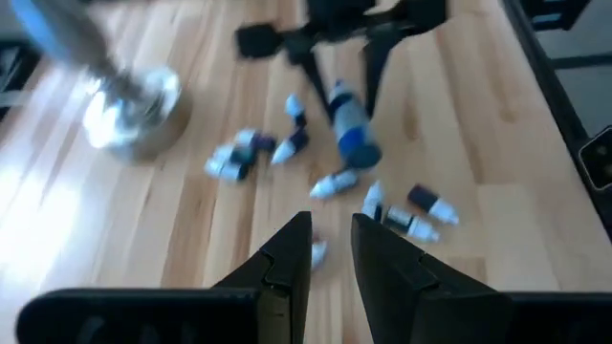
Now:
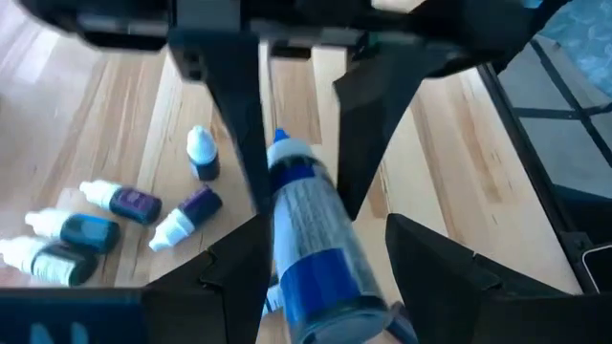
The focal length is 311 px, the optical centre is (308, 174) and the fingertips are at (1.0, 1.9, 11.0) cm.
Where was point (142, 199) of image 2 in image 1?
[265, 139]
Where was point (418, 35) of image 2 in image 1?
[394, 21]
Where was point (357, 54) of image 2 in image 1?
[371, 37]
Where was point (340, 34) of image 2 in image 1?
[359, 28]
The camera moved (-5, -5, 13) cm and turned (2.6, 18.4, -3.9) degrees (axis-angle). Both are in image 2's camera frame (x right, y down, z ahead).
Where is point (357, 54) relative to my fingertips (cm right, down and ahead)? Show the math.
Same point in image 1: (371, 37)
Lens distortion: small
With the camera's turn undone = (371, 37) rotated by (-2.6, -18.4, 3.9) degrees = (278, 57)
Shift in x = 278 - 357 = -79 px
Pixels from centre = 278 - 308 = -30 px
Depth = (focal length * move right - pixels from centre * move ahead) / shift = (311 * (-5) - (-30) * 13) / (-79) = (-1555 - (-390)) / (-79) = -1165 / (-79) = 14.7 cm
Right of the camera = (x - centre x) * depth / focal length = (357 - 308) * 14.7 / 311 = 2.3 cm
Down from the camera = (y - centre y) * depth / focal length = (54 - 174) * 14.7 / 311 = -5.7 cm
From the fingertips = (right, down, depth) - fingertips = (2.3, -5.7, 14.7) - (1.0, 1.9, 11.0) = (1.3, -7.6, 3.7) cm
Would closing now pinch that exact spot? no
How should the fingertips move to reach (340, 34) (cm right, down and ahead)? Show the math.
Same point in image 1: (359, 28)
Lens distortion: small
With the camera's turn undone = (359, 28) rotated by (-2.6, -18.4, 3.9) degrees = (267, 46)
Shift in x = 267 - 340 = -73 px
Pixels from centre = 267 - 308 = -41 px
Depth = (focal length * move right - pixels from centre * move ahead) / shift = (311 * (-5) - (-41) * 13) / (-73) = (-1555 - (-533)) / (-73) = -1022 / (-73) = 14.0 cm
Right of the camera = (x - centre x) * depth / focal length = (340 - 308) * 14.0 / 311 = 1.4 cm
Down from the camera = (y - centre y) * depth / focal length = (34 - 174) * 14.0 / 311 = -6.3 cm
From the fingertips = (right, down, depth) - fingertips = (1.4, -6.3, 14.0) - (1.0, 1.9, 11.0) = (0.4, -8.2, 3.0) cm
Would closing now pinch that exact spot? no
